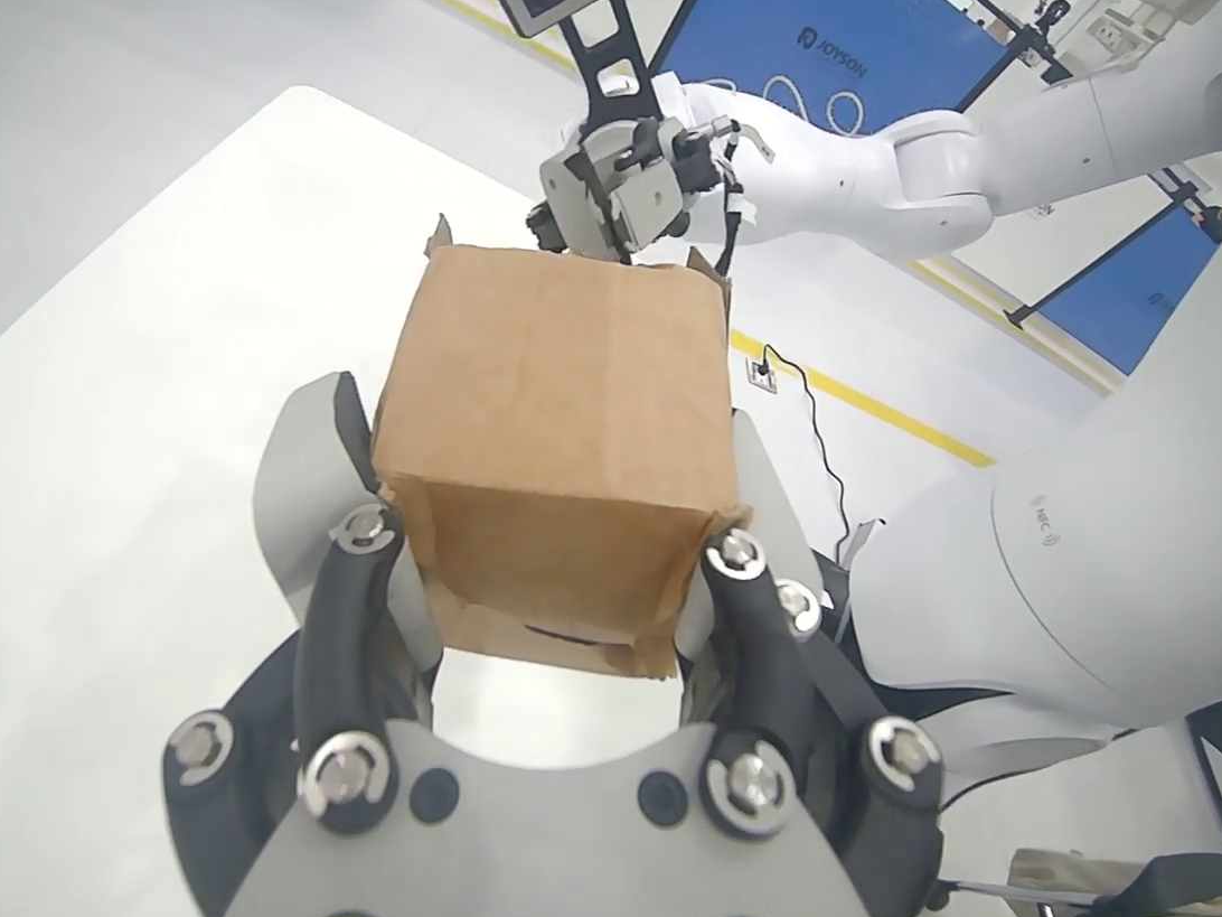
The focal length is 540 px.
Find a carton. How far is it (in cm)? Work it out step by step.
Pixel: (557, 387)
Edges: (373, 441), (736, 479)
Span in pixels = sqrt((736 - 373)^2 + (479 - 441)^2) = 365 px
Physical span: about 6.8 cm
Depth = focal length * physical span / span in pixels = 540 * 6.8 / 365 = 10.1 cm
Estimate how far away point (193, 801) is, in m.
0.07
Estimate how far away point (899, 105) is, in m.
2.64
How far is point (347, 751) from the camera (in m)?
0.06
